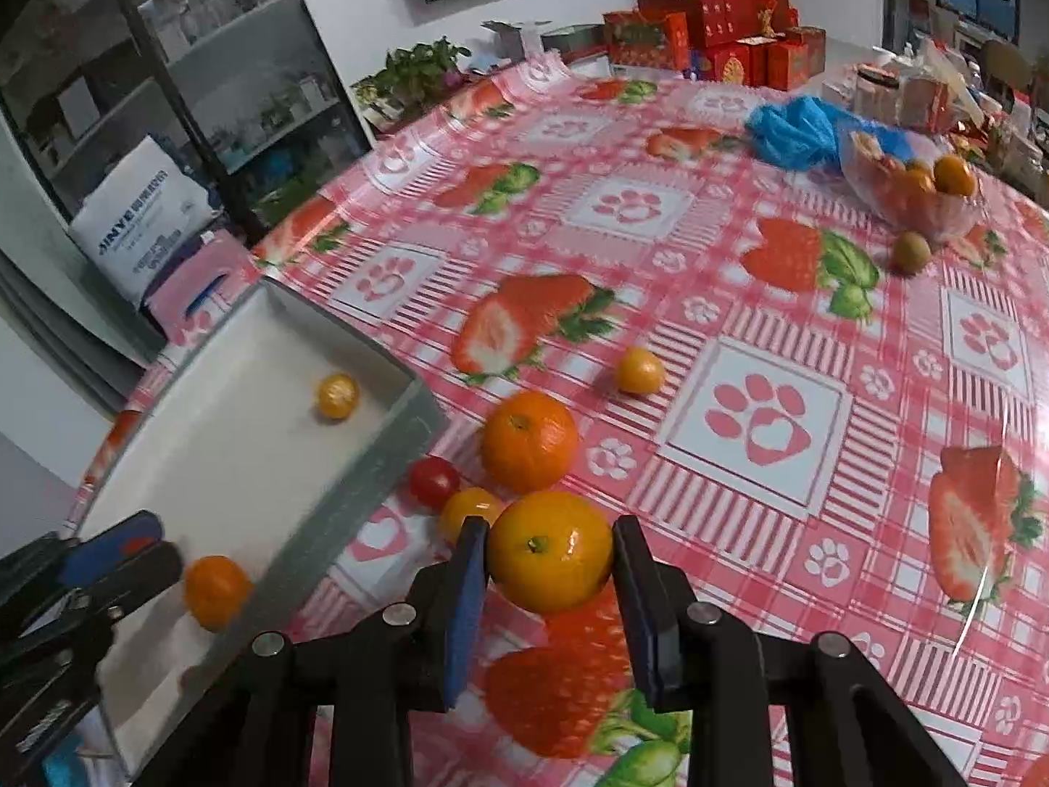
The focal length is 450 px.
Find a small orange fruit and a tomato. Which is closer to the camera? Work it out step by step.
Small orange fruit: pixel (549, 549), depth ≈ 10.1 cm
Tomato: pixel (433, 480), depth ≈ 17.6 cm
Comparison: 10.1 < 17.6
Closer to the camera: small orange fruit
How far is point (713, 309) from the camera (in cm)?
21.5
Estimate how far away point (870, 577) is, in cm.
13.1
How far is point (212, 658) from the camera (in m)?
0.130
